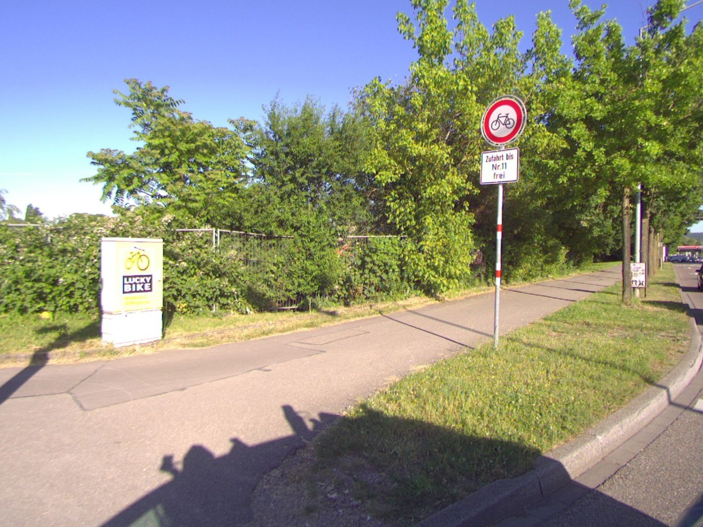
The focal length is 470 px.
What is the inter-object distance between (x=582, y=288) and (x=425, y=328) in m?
13.3

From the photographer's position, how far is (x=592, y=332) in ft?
28.0

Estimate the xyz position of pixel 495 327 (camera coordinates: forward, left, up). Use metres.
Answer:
(9.17, -2.76, -1.18)

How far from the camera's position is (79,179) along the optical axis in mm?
10989

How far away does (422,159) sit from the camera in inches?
500

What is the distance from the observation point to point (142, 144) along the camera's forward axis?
10920mm

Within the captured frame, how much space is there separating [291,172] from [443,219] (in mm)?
5474

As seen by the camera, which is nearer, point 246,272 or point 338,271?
point 246,272

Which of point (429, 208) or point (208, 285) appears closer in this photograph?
point (208, 285)

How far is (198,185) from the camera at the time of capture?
10.9 meters

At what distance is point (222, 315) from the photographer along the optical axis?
10.2 metres

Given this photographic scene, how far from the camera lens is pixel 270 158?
39.8ft

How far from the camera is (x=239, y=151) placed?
11.7 metres

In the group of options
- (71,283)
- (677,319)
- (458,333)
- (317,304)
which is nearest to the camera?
(458,333)

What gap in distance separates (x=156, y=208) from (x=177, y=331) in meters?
4.38

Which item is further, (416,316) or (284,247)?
(284,247)

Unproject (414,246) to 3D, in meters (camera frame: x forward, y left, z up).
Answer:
(13.43, -1.79, 0.47)

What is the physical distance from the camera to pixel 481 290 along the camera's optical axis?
54.8 feet

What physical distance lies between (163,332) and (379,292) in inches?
295

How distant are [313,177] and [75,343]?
23.1 ft

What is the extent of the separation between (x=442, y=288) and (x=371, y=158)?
4154 millimetres

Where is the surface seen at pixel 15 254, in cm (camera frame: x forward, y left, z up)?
(945, 688, 17)

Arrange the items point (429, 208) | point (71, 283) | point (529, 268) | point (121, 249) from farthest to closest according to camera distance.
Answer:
point (529, 268) > point (429, 208) > point (71, 283) > point (121, 249)
